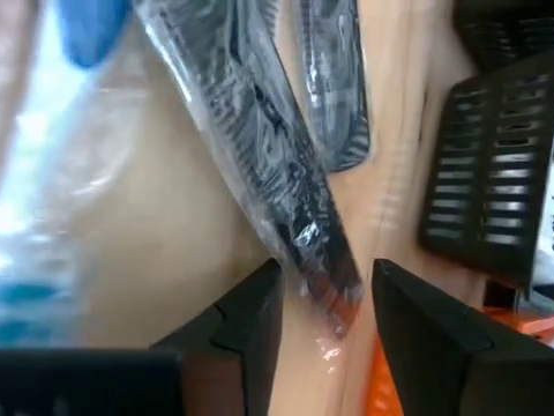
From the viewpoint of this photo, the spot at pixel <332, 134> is 12.7 centimetres away.
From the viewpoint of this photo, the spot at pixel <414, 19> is 16.0 centimetres away.
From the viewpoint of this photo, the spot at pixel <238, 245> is 10.1 centimetres away.
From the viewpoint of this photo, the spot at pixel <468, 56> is 20.3 centimetres away.
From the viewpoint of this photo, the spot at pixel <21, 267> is 6.8 centimetres away.
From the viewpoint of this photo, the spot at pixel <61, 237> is 7.2 centimetres away.
